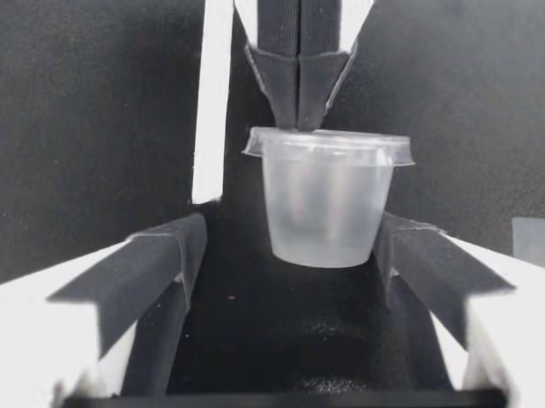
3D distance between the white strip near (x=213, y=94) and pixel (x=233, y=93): 0.6 cm.
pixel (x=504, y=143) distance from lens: 17.6 cm.
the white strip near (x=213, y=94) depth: 17.1 cm.
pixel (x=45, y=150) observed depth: 16.3 cm.
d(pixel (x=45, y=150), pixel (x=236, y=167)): 5.7 cm.
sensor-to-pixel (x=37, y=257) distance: 15.8 cm.
